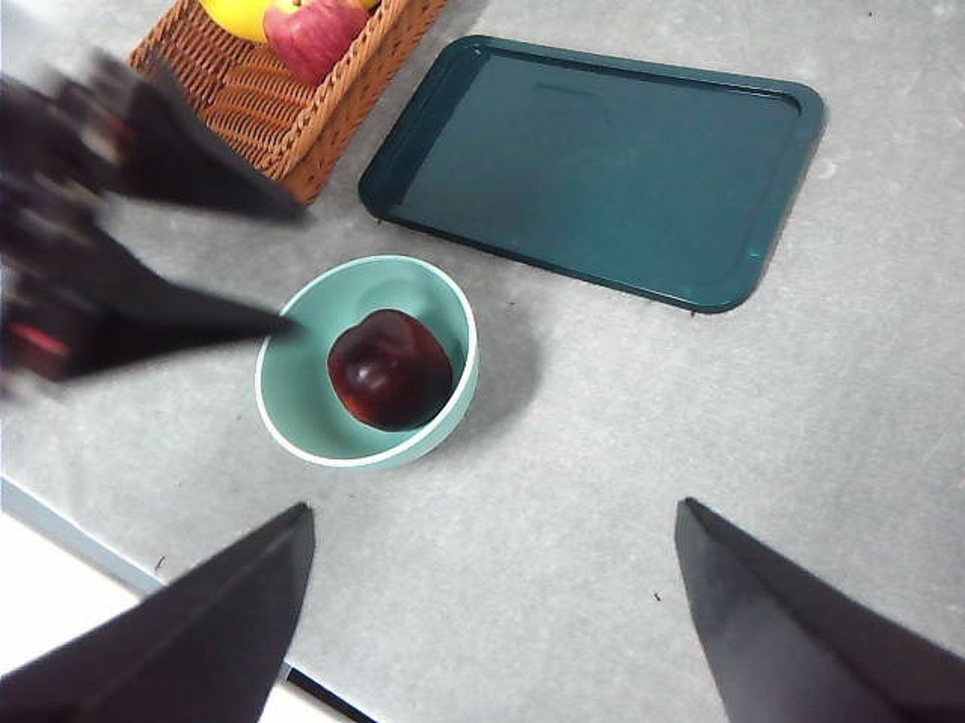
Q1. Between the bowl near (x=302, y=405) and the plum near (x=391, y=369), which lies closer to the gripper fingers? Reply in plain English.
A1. The plum is nearer.

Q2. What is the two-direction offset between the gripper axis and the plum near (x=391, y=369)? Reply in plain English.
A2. You'd move 51 mm left and 53 mm down.

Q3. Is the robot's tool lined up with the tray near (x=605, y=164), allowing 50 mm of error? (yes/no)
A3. No

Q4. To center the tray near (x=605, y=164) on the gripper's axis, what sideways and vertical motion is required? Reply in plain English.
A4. The gripper should go 69 mm right and 32 mm up.

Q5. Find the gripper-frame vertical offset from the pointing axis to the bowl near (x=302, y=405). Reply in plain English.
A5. The gripper should go 79 mm down.

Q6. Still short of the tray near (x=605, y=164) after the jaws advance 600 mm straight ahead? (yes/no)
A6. No

